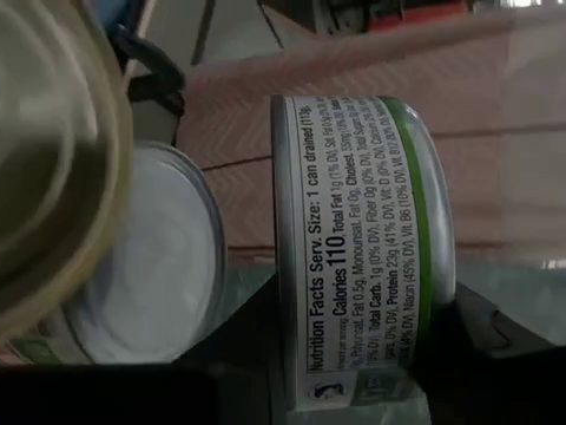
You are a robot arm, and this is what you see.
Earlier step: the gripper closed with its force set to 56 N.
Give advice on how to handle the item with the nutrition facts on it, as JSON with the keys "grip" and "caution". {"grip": "hold it firmly by its curved side", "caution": "avoid squeezing hard enough to dent it and keep it from slipping or rolling away"}
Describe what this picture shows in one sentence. A can with a nutrition label is held on its side between dark gripper fingers, with other round can-like containers at the left and a pinkish patterned surface behind.
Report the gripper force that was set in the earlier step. 56 N
Which is the more faraway one, the spot at (278, 338) or the spot at (541, 194)? The spot at (541, 194) is further.
Is the spot at (493, 248) further back in the scene than the can @ (357, 247)? Yes or no? Yes
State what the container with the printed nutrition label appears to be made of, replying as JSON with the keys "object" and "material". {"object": "container with the printed nutrition label", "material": "metal"}
Q: distance between the can @ (357, 247) and the spot at (493, 248), in metres? Around 1.58 meters.
Which has the larger distance to the camera, the spot at (561, 149) or the spot at (216, 96)? My answer is the spot at (216, 96).
